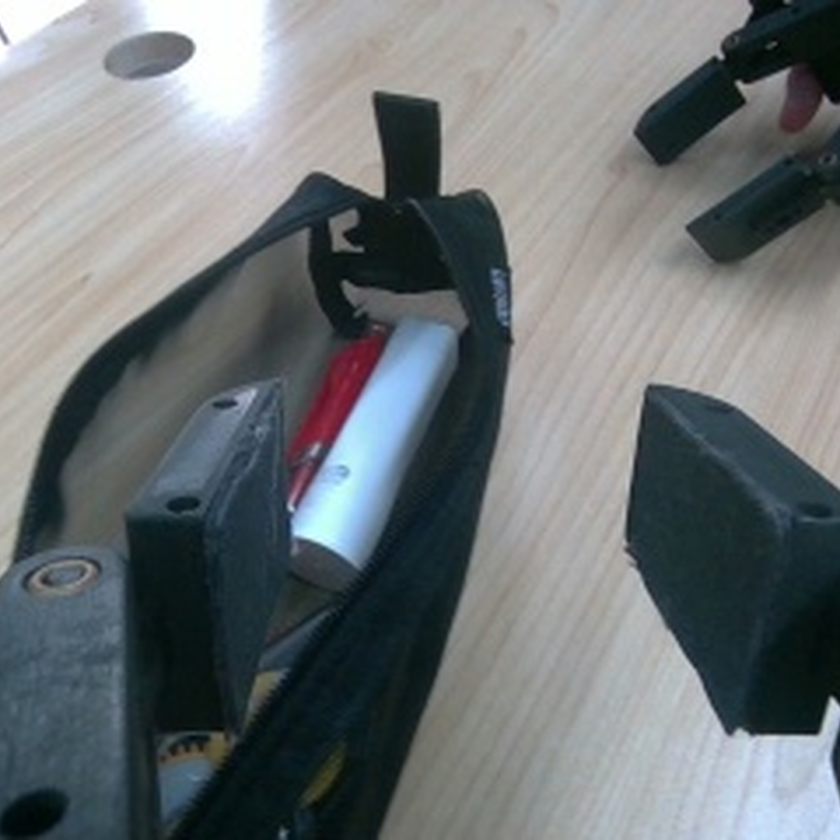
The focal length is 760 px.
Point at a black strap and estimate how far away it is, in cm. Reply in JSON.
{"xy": [404, 148], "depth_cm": 22.0}
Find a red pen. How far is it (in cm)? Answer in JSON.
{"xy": [337, 411], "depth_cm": 23.0}
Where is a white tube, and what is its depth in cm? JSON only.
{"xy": [383, 449], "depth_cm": 21.6}
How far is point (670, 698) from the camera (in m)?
0.191
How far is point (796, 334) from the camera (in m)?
0.259
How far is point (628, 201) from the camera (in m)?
0.307
